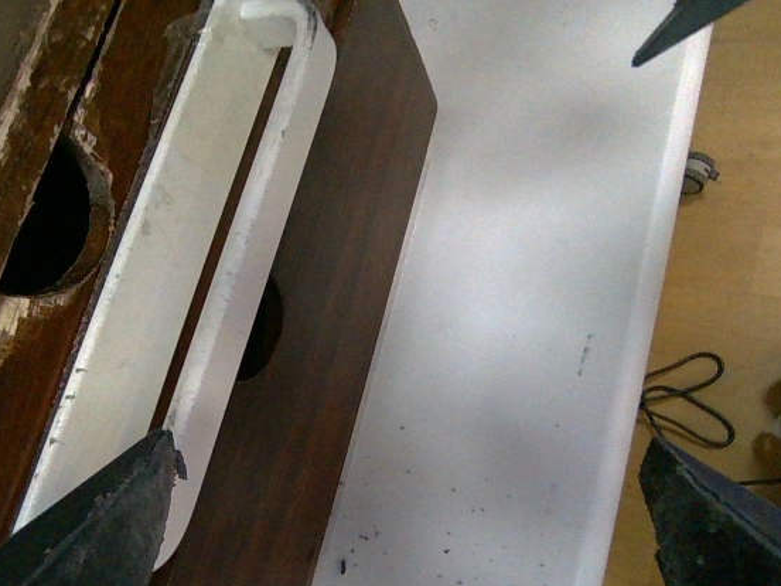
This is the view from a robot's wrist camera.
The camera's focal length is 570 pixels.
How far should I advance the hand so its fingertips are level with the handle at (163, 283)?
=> 61 mm.
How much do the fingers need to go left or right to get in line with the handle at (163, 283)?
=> Left 60 mm.
